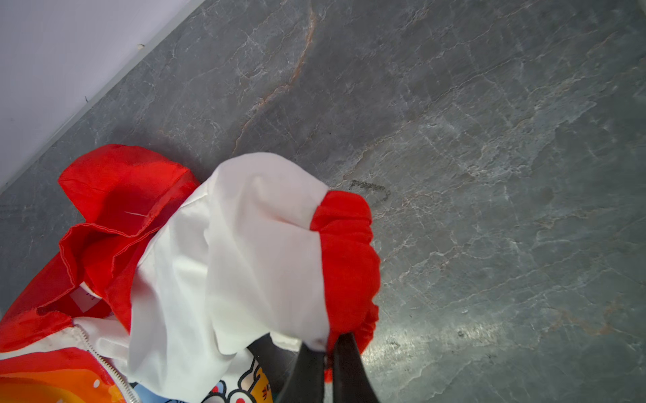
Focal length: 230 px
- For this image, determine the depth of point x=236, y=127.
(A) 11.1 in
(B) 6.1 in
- A
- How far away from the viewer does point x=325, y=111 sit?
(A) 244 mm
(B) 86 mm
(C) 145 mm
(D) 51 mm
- A
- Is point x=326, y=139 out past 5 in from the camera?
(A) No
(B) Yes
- B
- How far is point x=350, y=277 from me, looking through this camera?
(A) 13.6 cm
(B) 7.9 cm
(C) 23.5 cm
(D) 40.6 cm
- B
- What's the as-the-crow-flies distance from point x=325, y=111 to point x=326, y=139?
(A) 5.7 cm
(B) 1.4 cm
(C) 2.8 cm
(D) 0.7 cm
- C
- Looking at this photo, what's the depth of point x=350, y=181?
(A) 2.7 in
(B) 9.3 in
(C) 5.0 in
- B
